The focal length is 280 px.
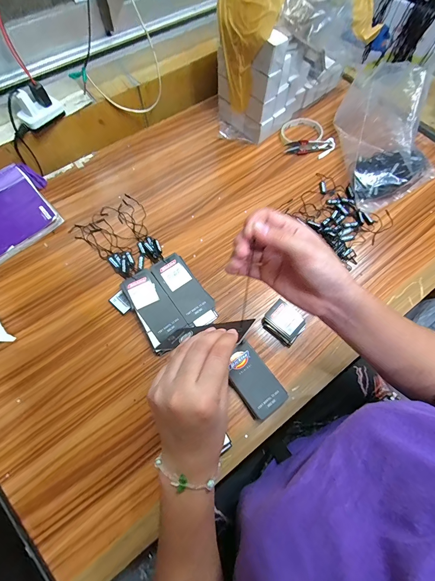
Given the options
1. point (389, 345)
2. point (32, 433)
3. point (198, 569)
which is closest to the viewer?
point (198, 569)

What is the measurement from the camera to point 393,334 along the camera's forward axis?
0.286 m

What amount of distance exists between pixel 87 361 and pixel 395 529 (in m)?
0.391

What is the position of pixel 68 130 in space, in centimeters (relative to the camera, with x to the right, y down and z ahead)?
(-28.5, -30.4, 53.3)

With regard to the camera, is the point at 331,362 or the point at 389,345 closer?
the point at 389,345

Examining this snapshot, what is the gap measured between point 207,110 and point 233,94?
9.3cm

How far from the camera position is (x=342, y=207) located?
524 millimetres

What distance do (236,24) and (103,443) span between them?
668 mm

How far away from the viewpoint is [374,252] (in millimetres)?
494

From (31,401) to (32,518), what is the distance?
0.448 ft

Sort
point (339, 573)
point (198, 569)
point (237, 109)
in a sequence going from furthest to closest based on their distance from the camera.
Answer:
point (237, 109) → point (198, 569) → point (339, 573)

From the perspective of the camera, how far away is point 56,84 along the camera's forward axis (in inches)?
20.67

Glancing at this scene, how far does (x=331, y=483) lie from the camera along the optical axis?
0.792 feet

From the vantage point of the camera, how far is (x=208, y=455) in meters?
0.227

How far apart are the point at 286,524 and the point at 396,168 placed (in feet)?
1.933

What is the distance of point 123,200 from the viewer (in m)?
0.527

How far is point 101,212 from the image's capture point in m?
0.517

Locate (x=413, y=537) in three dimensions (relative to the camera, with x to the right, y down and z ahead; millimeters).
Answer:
(126, 158, 180)

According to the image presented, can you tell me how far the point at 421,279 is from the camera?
18.64 inches

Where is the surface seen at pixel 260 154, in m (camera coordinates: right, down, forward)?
(0.089, -0.283, 0.582)

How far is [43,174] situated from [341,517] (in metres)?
0.684

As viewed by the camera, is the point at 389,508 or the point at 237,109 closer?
the point at 389,508
